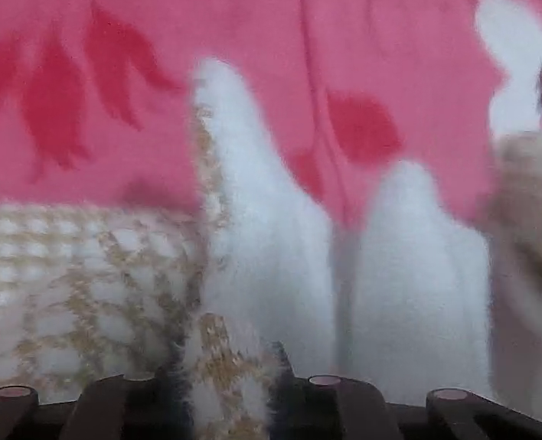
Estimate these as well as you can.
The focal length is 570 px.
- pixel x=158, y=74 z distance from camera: 29.0 centimeters.
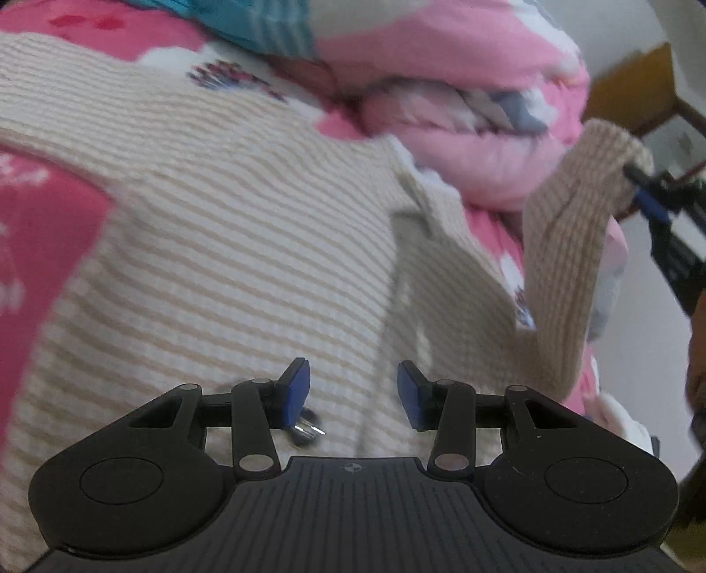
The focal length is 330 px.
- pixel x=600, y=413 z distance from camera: 39.4 centimeters.
